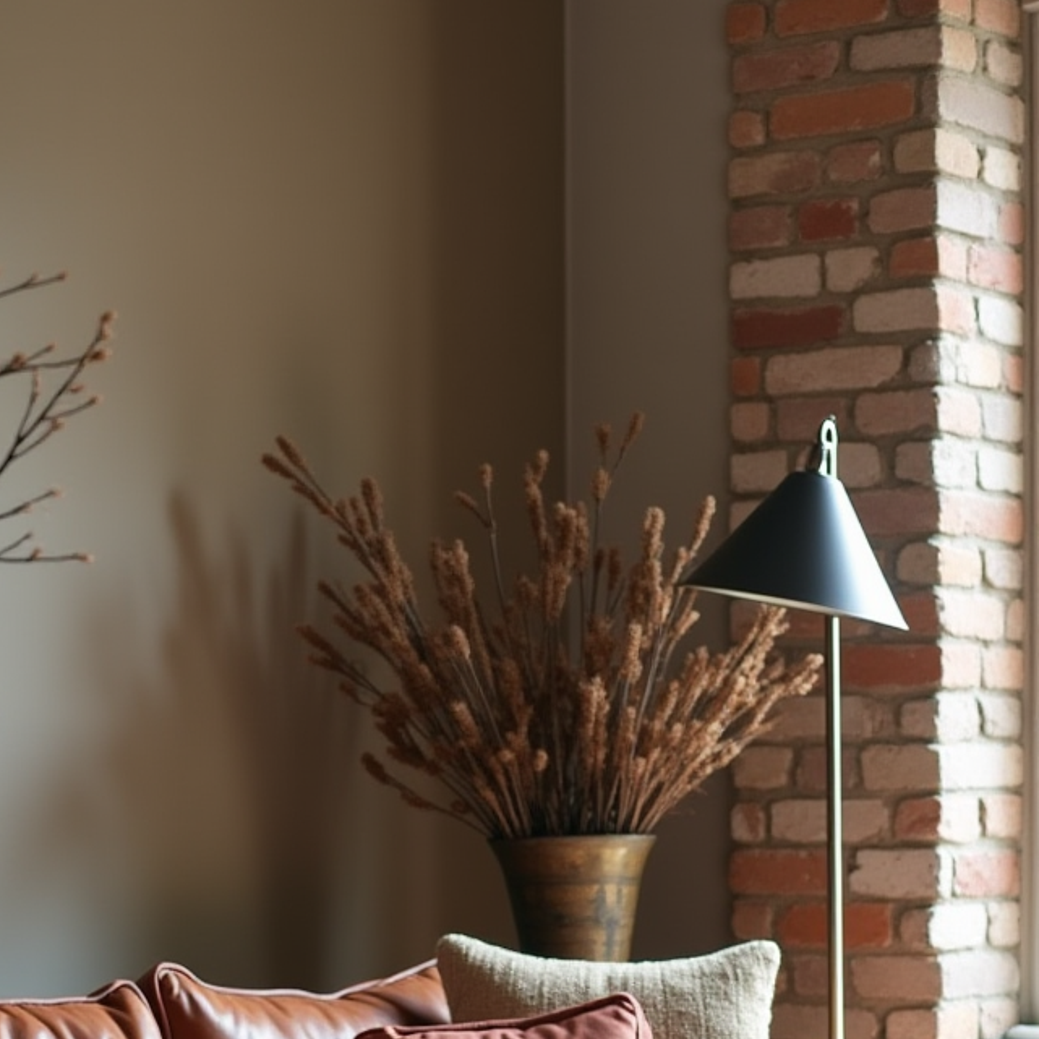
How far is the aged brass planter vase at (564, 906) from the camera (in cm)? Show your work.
Edges: (493, 844), (654, 844)
Real size ≈ 28.6 cm
Apparent size = 654 - 493 = 161 px
Focal length ≈ 2810 px
Depth = focal length × real size / apparent size = 2810 × 28.6 / 161 = 499.2 cm
